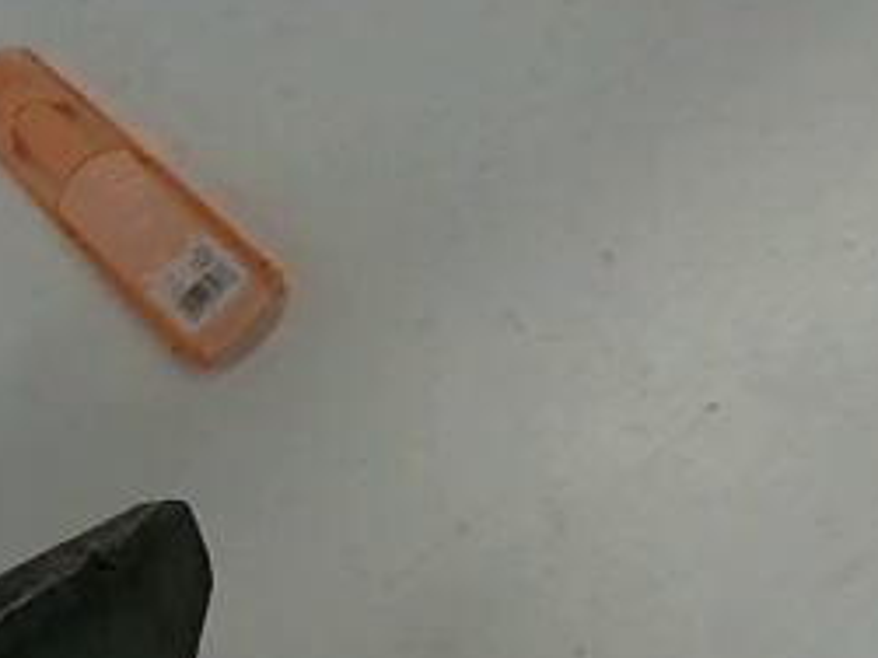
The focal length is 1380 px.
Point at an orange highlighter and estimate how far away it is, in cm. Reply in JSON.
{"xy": [169, 253], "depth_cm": 28.0}
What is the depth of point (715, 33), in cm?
30.1
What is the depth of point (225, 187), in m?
0.30
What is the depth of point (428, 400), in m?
0.29
